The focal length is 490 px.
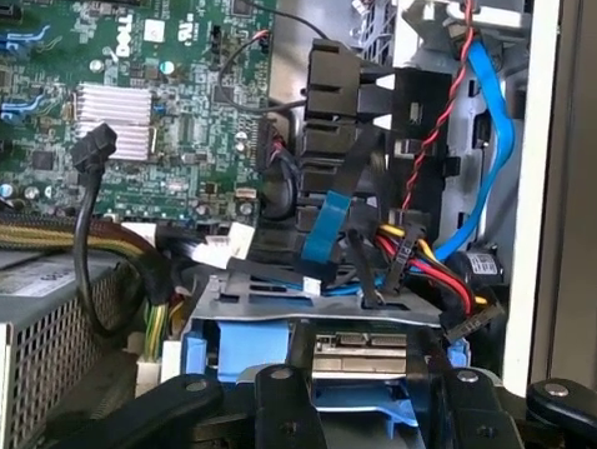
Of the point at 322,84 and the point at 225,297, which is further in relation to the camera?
the point at 322,84

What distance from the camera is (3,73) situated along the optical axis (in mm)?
309

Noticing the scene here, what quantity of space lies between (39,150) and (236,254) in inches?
5.92

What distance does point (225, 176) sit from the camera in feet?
1.072

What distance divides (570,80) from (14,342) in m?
0.230

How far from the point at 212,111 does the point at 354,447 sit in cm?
21.6

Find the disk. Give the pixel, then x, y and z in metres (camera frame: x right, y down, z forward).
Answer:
[362,358], at (0.027, 0.055, 0.204)

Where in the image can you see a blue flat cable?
(502,129)

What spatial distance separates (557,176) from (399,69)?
99mm

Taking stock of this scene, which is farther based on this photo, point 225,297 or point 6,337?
point 225,297

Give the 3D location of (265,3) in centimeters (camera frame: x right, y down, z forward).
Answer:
(-2.2, -14.7, 32.1)

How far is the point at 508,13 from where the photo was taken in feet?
0.616

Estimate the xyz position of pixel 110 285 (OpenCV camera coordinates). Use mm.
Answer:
(-109, 35, 292)

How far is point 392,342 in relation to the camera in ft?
0.676

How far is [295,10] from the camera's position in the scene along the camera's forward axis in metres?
0.333

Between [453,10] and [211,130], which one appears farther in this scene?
[211,130]

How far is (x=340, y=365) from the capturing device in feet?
0.669

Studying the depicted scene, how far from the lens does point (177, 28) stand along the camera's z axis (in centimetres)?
31.7

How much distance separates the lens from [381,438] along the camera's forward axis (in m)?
0.245
